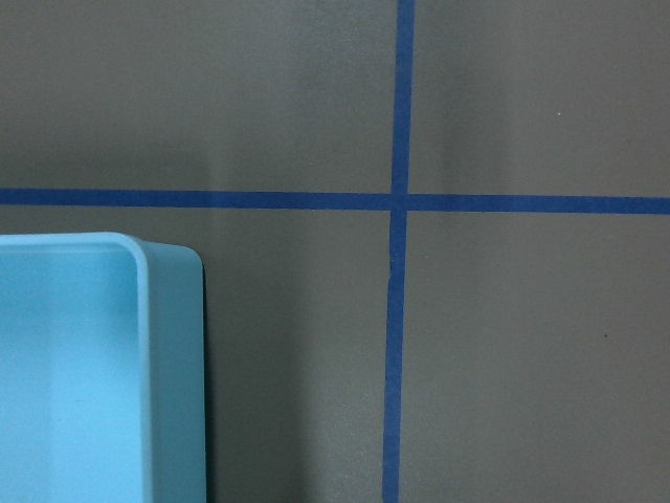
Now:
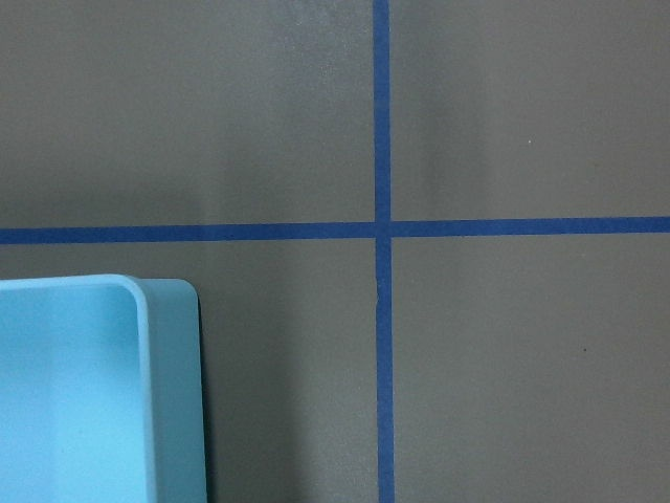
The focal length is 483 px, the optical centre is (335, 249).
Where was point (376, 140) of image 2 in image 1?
[395, 107]
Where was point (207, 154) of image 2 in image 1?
[217, 116]
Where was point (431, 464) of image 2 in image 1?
[439, 448]
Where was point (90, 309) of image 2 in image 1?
[90, 274]
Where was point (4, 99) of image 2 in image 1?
[5, 50]
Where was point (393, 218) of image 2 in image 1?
[409, 190]
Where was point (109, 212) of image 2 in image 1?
[112, 173]
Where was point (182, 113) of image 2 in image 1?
[192, 71]
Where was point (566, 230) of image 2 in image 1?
[592, 209]
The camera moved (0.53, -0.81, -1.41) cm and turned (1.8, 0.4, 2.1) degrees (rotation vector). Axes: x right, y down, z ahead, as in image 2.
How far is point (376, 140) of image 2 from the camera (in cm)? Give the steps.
In image 1: (395, 107)
Lens distortion: small
With the camera's turn undone = (395, 107) rotated by (-1.8, -0.4, -2.1) degrees = (386, 121)
Parallax in y = 121 - 140 = -19 px
Pixels from centre = 121 - 249 = -128 px
Depth = (focal length · move down - pixels from centre · move ahead) / parallax = (483 · (-0.81) - (-128) · (-1.41)) / (-19) = (-391.23 - 180.48) / (-19) = -571.71 / (-19) = 30.1 cm
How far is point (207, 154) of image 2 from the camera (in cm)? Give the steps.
In image 1: (217, 116)
Lens distortion: small
With the camera's turn undone = (217, 116) rotated by (-1.8, -0.4, -2.1) degrees = (210, 136)
Parallax in y = 136 - 154 = -18 px
Pixels from centre = 136 - 249 = -113 px
Depth = (focal length · move down - pixels from centre · move ahead) / parallax = (483 · (-0.81) - (-113) · (-1.41)) / (-18) = (-391.23 - 159.33) / (-18) = -550.56 / (-18) = 30.6 cm
